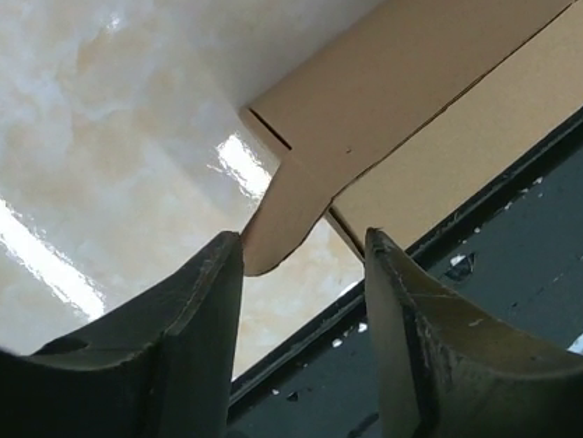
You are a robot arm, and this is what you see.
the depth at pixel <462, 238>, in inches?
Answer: 12.4
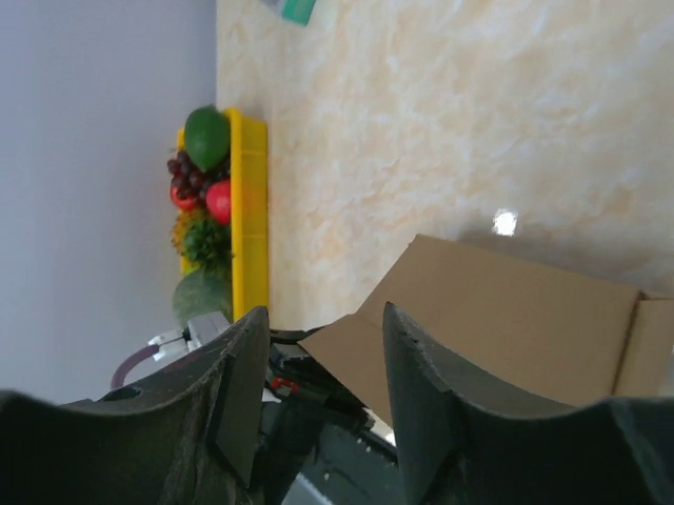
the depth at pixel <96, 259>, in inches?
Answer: 28.8
